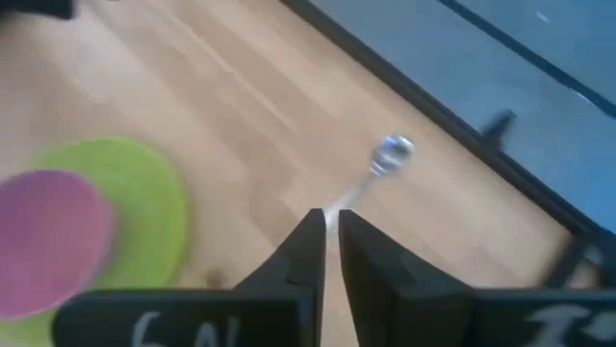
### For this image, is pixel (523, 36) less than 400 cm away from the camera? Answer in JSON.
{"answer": true}

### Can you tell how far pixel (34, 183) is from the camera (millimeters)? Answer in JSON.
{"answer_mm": 341}

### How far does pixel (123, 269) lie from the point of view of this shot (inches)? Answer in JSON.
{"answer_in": 14.9}

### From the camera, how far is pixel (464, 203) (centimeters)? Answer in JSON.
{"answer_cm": 42.8}

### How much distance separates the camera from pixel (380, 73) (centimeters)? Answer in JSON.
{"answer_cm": 48.7}

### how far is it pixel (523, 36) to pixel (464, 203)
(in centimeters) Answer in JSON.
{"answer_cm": 170.7}

